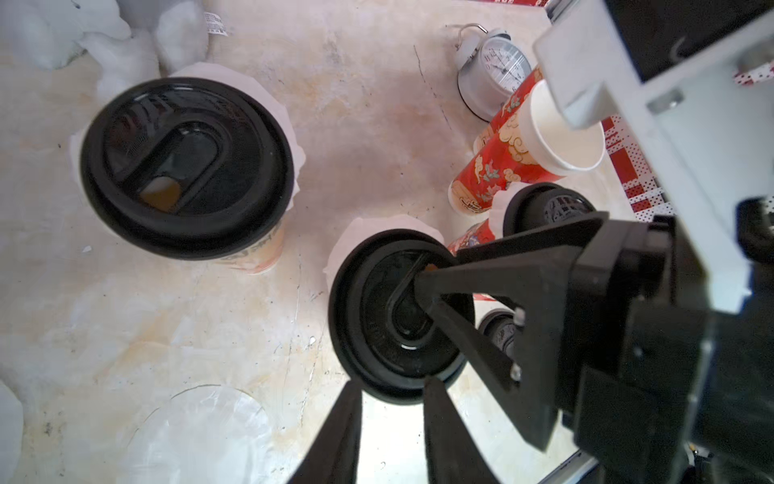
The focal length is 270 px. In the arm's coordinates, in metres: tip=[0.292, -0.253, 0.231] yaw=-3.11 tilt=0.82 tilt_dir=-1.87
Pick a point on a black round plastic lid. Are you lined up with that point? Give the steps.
Black round plastic lid: pixel (369, 319)
Going straight down, the gripper lands at: (364, 374)
Gap right in the image ≈ 0.002 m
Gap up in the image ≈ 0.024 m
Image right, in the arm's axes = (cos(yaw), sin(yaw)) = (cos(-3.11), sin(-3.11)) = (-1.000, -0.032)
Image up, in the arm's axes = (-sin(yaw), cos(yaw)) = (0.032, -1.000)
Move = gap right × image right + gap up × image up = 0.002 × (-1.000, -0.032) + 0.024 × (0.032, -1.000) = (-0.001, -0.024) m
Goal = tip + move = (0.292, -0.253) + (-0.001, -0.024) = (0.291, -0.277) m
Distance to move = √((-0.001)² + (-0.024)²) = 0.024 m
Lined up (within 0.02 m)? 0.024 ≥ 0.02, so no
